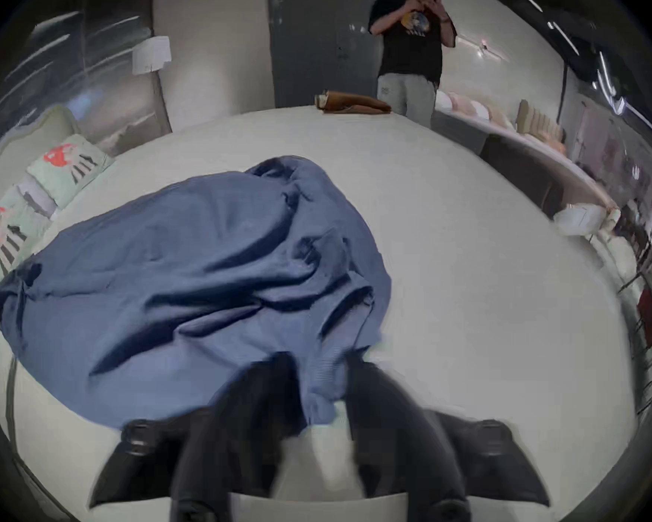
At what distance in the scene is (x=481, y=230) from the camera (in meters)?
0.205

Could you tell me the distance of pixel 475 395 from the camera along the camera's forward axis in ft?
0.312

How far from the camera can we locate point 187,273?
0.399 feet

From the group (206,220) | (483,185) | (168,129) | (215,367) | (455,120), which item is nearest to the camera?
(215,367)

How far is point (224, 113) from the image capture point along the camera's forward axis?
75.13 inches

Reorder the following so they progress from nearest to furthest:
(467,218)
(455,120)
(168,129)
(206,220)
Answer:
(206,220)
(467,218)
(455,120)
(168,129)

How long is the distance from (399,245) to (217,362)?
0.551 feet

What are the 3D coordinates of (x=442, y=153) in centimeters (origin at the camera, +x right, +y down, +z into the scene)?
(26.0, -24.0, 38.9)

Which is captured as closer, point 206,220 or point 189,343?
point 189,343

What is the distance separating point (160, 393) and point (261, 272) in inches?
3.91

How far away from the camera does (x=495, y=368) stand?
0.343ft

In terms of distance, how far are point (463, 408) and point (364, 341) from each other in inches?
3.16

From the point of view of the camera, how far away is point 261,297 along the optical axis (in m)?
0.125

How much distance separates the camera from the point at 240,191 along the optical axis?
0.180 metres

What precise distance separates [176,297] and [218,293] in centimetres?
3.0

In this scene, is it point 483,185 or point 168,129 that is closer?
point 483,185

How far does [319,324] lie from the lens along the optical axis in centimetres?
11.3

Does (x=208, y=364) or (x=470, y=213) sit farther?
(x=470, y=213)

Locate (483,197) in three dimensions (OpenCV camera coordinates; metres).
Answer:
(0.245, -0.099, 0.262)

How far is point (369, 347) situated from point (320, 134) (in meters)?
0.477

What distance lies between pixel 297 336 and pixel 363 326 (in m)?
0.038

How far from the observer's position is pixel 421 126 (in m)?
0.590

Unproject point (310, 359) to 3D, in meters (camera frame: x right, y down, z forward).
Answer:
(-0.008, 0.050, 0.101)
